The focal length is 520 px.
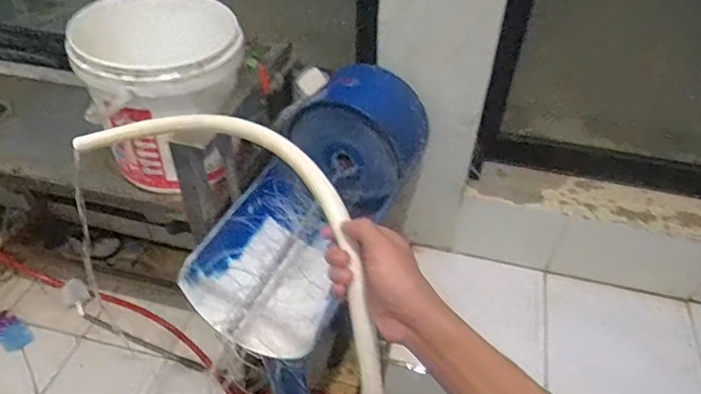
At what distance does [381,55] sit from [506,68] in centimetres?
31.3

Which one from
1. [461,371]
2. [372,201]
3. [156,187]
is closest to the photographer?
[461,371]

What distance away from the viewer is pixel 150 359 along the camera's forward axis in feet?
5.290

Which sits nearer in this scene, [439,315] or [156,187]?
[439,315]

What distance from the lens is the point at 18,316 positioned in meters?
1.713

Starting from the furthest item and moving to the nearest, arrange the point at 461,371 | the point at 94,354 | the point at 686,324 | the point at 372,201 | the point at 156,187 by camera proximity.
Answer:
the point at 94,354, the point at 686,324, the point at 372,201, the point at 156,187, the point at 461,371

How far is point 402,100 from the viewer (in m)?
1.125

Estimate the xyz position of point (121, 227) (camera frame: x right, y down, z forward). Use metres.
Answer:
(-0.878, 0.116, 1.989)

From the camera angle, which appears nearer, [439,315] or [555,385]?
[439,315]

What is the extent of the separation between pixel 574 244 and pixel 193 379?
1198 mm

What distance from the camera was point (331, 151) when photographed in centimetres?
118.4

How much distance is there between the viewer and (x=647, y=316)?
1414mm

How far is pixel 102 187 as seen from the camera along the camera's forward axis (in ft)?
3.685

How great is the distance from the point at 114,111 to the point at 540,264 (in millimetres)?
1235

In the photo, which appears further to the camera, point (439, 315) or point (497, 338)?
point (497, 338)

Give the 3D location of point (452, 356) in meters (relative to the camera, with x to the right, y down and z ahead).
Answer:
(0.079, 0.124, 0.398)

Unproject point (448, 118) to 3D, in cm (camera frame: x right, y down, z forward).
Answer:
(24.1, -19.4, 127.1)

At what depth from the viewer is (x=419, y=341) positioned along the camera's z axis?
1.327ft

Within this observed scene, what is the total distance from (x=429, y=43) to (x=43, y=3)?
1.137 metres

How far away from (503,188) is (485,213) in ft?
0.297

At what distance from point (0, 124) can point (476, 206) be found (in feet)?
4.144

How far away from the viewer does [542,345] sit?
1460 mm

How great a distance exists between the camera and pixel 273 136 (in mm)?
509
